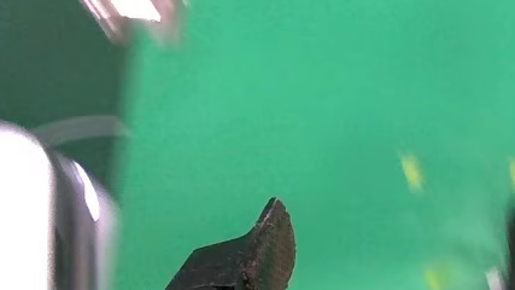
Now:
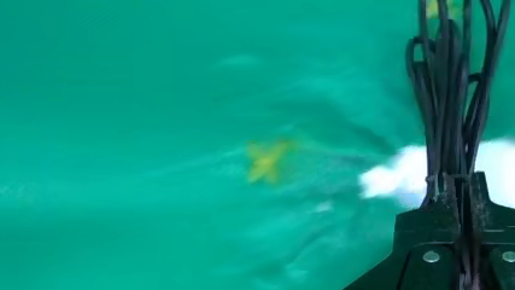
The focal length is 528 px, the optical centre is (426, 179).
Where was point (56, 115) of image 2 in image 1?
[339, 262]
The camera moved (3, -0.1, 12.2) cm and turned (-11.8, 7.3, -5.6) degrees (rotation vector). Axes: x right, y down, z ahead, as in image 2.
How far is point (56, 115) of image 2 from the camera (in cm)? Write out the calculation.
Same point in image 1: (339, 262)
Lens distortion: too large to triangulate
Depth ≈ 16.3 cm
